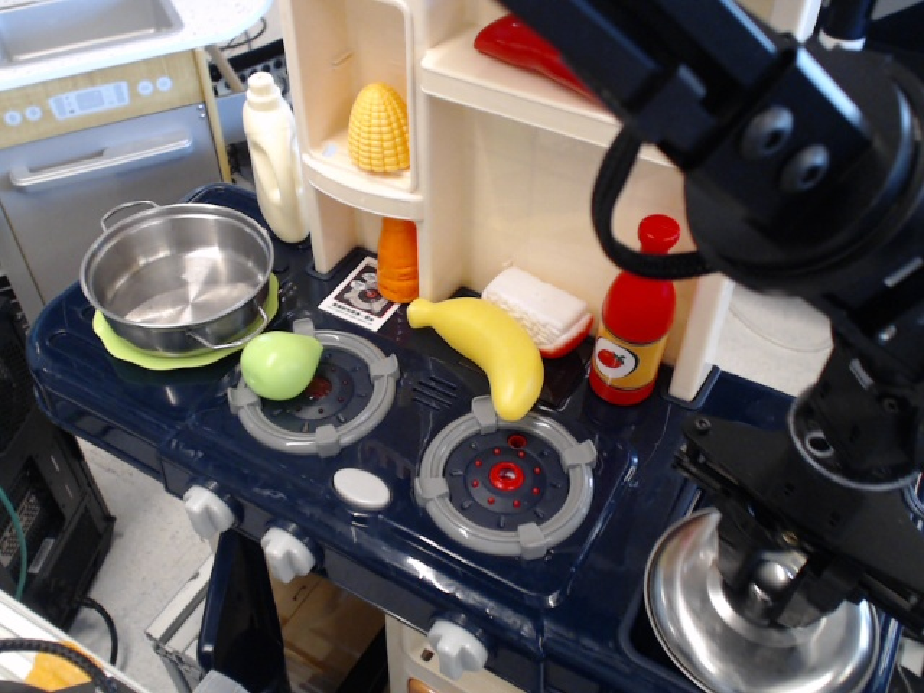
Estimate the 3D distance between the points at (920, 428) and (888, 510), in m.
0.09
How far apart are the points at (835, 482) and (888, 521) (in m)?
0.05
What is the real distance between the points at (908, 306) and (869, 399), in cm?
6.0
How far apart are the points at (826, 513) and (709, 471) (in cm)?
5.3
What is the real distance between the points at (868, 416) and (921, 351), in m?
0.05
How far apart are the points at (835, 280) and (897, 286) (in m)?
0.05
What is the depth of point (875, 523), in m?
0.30
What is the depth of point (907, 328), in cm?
19.4
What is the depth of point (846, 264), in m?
0.16
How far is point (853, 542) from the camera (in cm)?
29.6
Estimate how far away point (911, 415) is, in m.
0.24
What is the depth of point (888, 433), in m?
0.25
